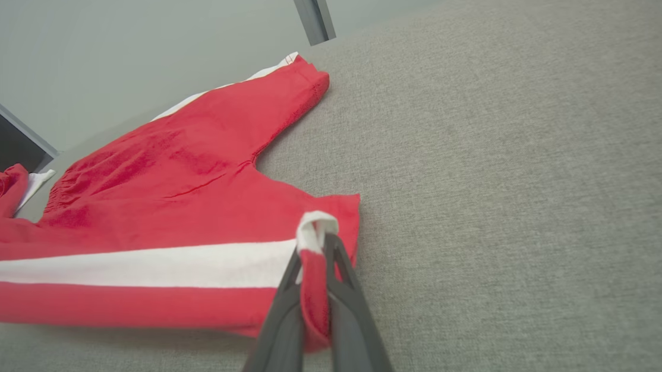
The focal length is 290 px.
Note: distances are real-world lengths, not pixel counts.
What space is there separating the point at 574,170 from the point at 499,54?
0.432ft

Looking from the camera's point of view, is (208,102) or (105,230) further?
(208,102)

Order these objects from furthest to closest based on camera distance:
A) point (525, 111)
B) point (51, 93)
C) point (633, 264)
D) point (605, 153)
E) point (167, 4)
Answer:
point (51, 93)
point (167, 4)
point (525, 111)
point (605, 153)
point (633, 264)

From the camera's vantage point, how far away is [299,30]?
71.5cm

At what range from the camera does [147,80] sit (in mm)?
791

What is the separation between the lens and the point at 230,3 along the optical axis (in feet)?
2.205

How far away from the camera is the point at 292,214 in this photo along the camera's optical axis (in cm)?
17.5

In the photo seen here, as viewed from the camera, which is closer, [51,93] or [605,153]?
[605,153]

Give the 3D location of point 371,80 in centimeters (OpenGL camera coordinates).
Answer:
(3.5, 9.4, -27.7)

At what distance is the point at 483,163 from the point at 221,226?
16.3cm

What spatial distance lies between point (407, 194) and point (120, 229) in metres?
0.209

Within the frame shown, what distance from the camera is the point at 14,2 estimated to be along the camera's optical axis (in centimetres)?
64.2

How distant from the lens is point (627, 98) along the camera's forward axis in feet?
0.578

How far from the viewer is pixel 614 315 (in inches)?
4.34

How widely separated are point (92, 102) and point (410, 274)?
1.048m

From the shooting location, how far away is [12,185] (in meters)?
0.436

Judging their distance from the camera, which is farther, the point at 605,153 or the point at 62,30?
the point at 62,30

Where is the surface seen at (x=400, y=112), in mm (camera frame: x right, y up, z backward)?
(52, 54, -230)

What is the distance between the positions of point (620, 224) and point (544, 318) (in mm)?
57

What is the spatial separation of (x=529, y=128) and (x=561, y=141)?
0.73 inches

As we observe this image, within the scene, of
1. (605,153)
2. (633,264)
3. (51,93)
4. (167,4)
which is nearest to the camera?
(633,264)

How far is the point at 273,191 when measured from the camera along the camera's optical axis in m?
0.198

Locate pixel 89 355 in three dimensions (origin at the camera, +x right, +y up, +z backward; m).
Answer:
(-0.165, -0.115, -0.175)
